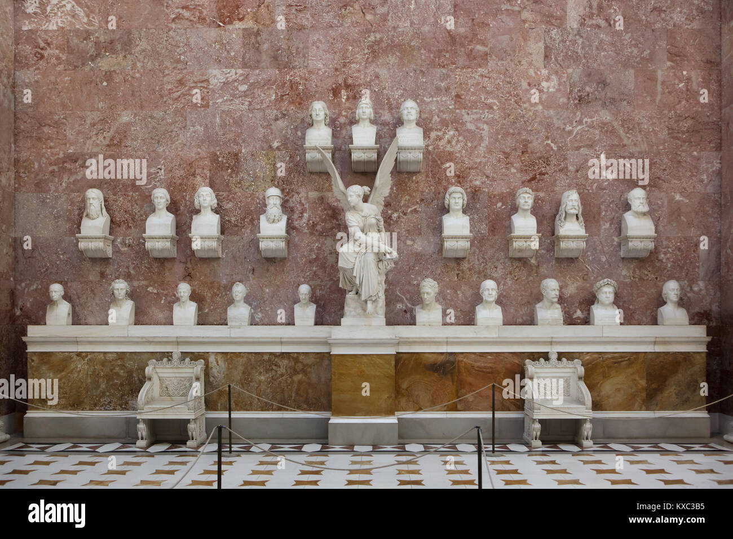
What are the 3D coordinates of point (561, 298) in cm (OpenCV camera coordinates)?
(272, 40, 910)

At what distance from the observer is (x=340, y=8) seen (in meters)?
9.22

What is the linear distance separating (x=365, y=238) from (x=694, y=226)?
4714mm

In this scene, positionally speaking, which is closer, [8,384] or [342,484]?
[342,484]

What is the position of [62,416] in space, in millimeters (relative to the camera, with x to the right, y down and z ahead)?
(-4009, 1936, 8609)

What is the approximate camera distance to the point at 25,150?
9219mm

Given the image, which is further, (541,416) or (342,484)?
(541,416)

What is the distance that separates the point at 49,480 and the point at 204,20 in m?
6.30

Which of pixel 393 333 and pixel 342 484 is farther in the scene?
pixel 393 333

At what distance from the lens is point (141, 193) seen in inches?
362

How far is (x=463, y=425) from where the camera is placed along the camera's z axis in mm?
8547

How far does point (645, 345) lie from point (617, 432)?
1.19 metres

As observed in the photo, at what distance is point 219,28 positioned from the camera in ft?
30.2

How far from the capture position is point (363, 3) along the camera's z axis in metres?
9.21

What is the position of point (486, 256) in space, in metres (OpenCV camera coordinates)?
(1.68, -0.19, 9.13)

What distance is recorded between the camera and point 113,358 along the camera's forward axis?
28.5 ft

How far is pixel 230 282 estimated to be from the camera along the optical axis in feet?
30.0

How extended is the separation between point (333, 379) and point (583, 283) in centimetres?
375

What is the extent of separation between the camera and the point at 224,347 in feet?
28.4

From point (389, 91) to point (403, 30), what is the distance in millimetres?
888

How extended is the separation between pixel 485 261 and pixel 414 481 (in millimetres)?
3694
